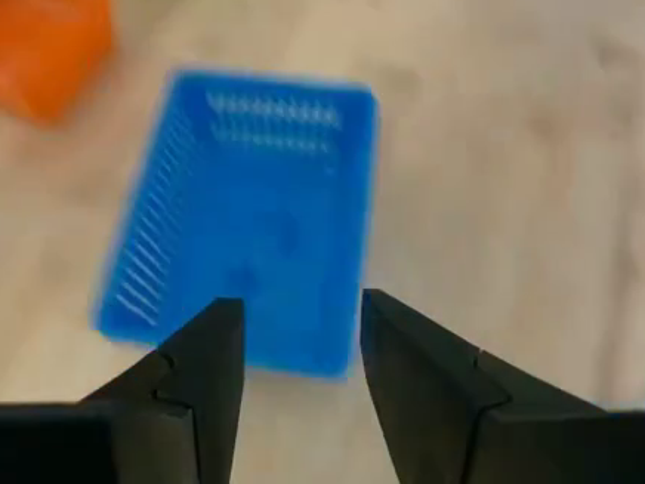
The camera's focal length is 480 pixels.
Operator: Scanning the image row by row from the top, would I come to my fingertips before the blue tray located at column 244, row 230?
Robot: no
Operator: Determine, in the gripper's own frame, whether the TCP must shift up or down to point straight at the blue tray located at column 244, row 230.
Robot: down
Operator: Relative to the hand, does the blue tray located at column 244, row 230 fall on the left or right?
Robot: left
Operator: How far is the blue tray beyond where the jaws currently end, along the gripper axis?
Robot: 16.6 cm
